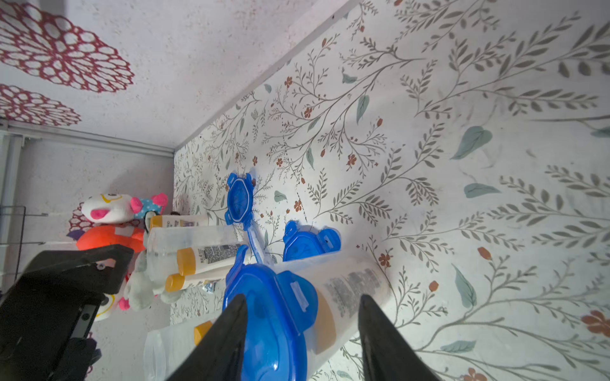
Question: Along the viewing direction, how far away is pixel <353, 208>? Roughly is fine.
Answer: 26 cm

Question: depth from camera for pixel <247, 108>
Roughly is fine.
Answer: 45 cm

Question: Which has more distance from the camera: pixel <402, 271> or pixel <545, 264>?
Answer: Pixel <402, 271>

Question: Could you estimate how far pixel <174, 174> is from the camera? Roughly is fine.
Answer: 76 cm

Question: Hey, which is nearer the camera, pixel <113, 25> or pixel <81, 314>?
Answer: Pixel <81, 314>

